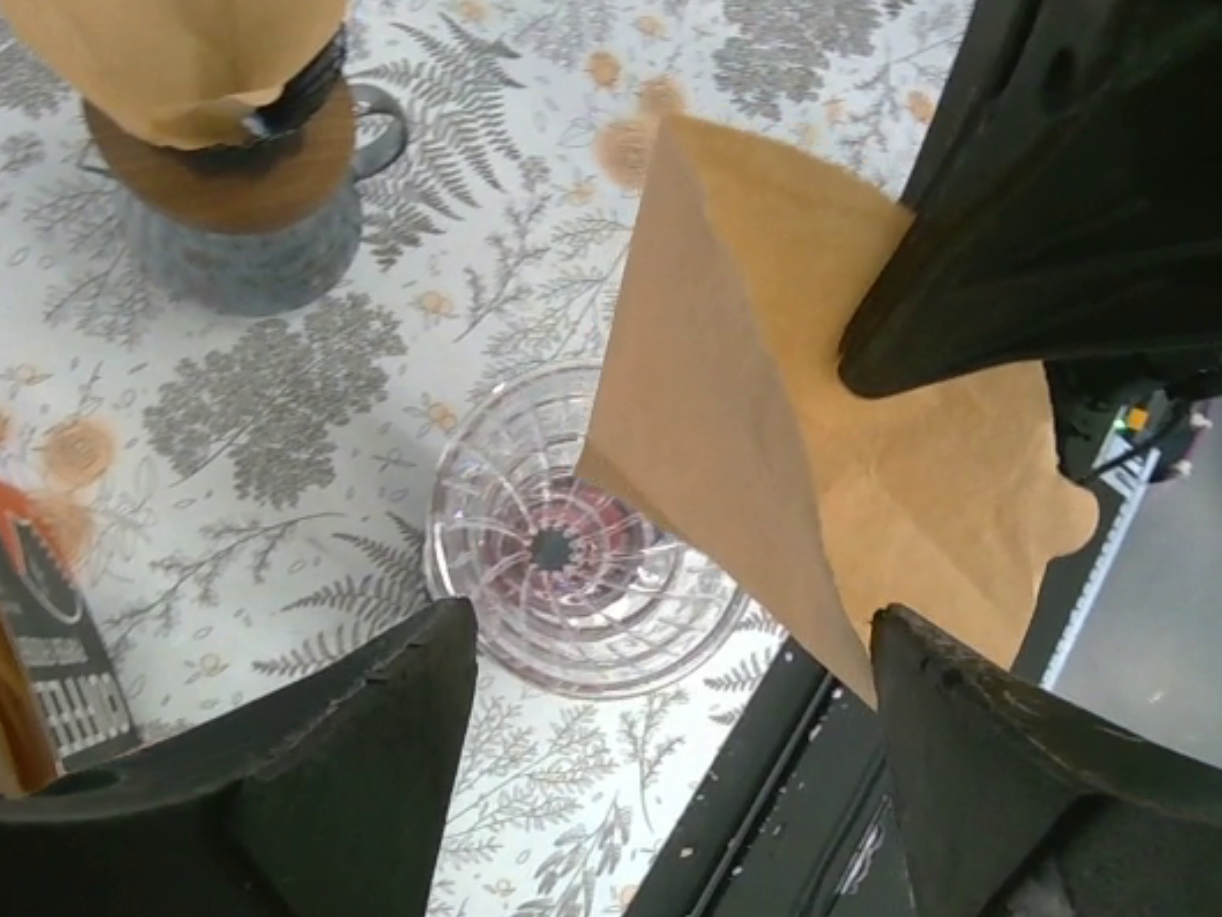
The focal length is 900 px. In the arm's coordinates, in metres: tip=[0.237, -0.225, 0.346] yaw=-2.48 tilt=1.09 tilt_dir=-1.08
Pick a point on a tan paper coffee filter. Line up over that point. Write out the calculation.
Tan paper coffee filter: pixel (181, 35)
Going straight down, the gripper lands at: (465, 660)
Gap right in the image ≈ -0.133 m
Gap up in the image ≈ 0.226 m
Image right, in the arm's axes = (cos(yaw), sin(yaw)) = (cos(-2.48), sin(-2.48)) = (-0.789, -0.614)
Image up, in the arm's axes = (-sin(yaw), cos(yaw)) = (0.614, -0.789)
Move = gap right * image right + gap up * image up = -0.133 * (-0.789, -0.614) + 0.226 * (0.614, -0.789) = (0.244, -0.097) m
Goal = tip + move = (0.237, -0.225) + (0.244, -0.097) = (0.481, -0.322) m
Distance to move = sqrt(0.244^2 + (-0.097)^2) = 0.263 m
Lined up already (within 0.02 m)? 0.263 >= 0.02, so no
